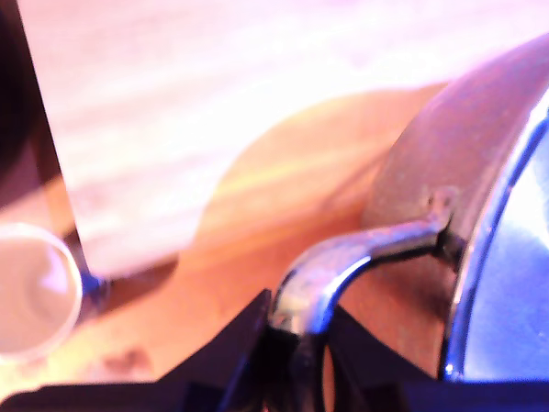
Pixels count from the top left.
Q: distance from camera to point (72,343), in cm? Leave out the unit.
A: 34.1
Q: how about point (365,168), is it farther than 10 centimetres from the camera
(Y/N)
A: Y.
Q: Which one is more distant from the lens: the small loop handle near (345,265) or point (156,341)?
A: point (156,341)
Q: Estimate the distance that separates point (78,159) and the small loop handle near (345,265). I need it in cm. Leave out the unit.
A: 18.0
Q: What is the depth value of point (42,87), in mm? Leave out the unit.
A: 226
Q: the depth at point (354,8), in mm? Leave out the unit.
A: 240
